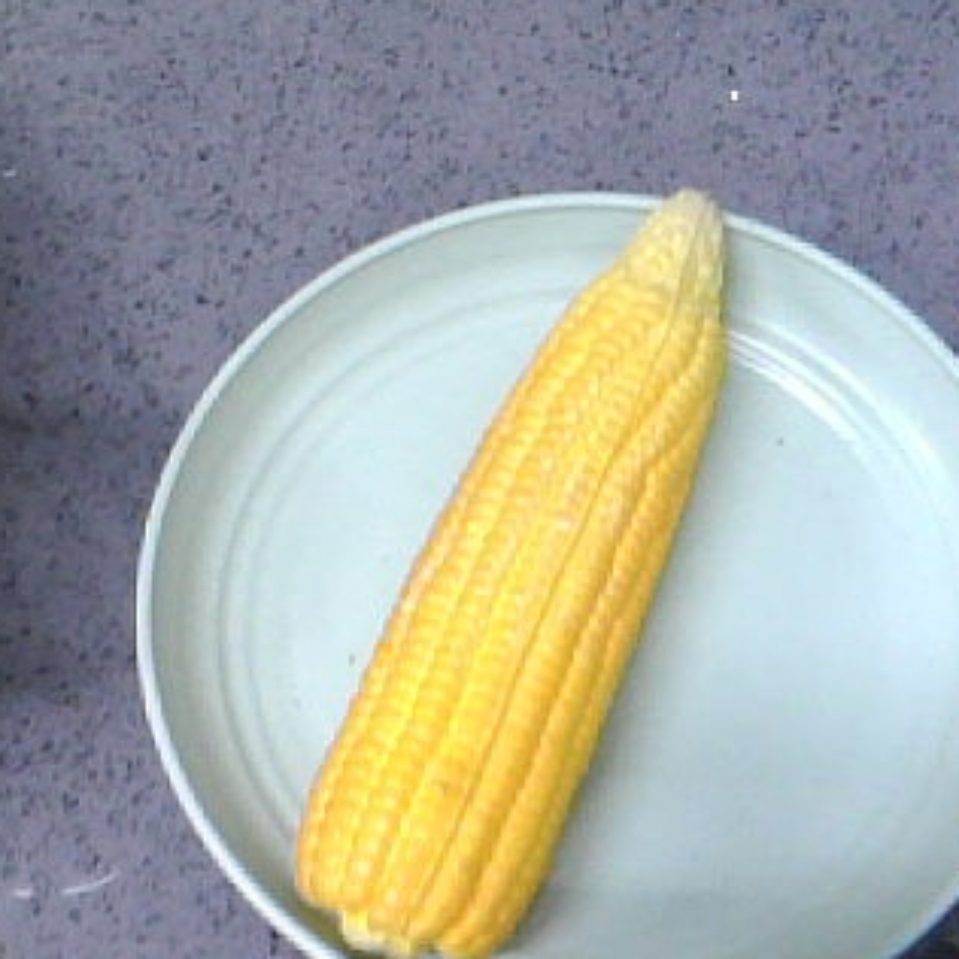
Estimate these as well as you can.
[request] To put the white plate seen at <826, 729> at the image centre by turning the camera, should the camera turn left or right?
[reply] Right
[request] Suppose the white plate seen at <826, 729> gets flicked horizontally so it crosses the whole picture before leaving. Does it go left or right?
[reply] Left
